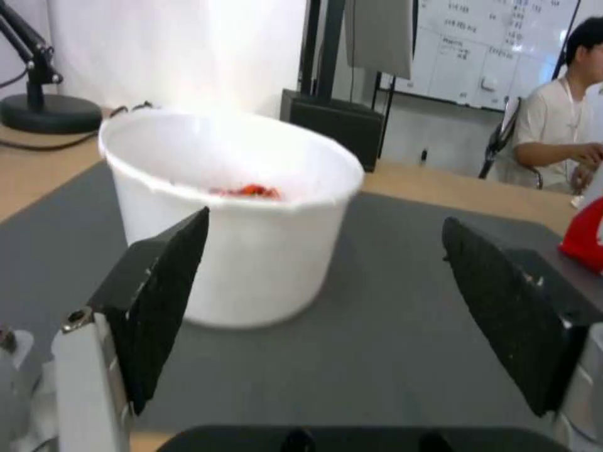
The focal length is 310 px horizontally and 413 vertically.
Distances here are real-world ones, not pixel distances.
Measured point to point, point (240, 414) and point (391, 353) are 0.13 m apart.
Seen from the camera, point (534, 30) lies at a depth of 2.67 m.
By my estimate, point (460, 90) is 2.78 m from the camera.
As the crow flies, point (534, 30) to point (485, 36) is 0.45 m.
